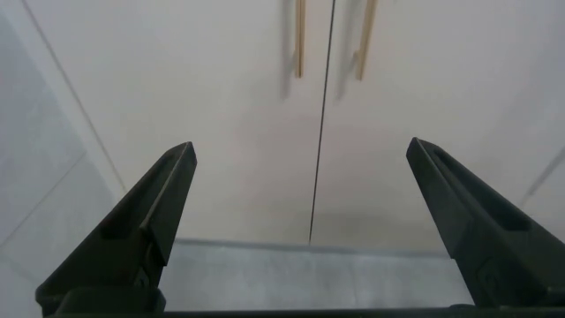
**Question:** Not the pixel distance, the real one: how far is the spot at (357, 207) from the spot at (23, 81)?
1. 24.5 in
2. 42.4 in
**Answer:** 1. 24.5 in

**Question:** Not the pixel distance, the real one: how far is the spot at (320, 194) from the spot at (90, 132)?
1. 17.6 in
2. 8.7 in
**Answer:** 1. 17.6 in

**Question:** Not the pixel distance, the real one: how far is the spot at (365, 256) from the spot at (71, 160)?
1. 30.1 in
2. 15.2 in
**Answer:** 1. 30.1 in

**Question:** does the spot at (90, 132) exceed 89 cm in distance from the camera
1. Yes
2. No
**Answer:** 2. No

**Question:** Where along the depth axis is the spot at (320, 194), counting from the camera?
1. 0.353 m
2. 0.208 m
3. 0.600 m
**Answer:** 3. 0.600 m

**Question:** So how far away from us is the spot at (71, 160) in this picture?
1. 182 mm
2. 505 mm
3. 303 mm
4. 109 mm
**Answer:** 2. 505 mm

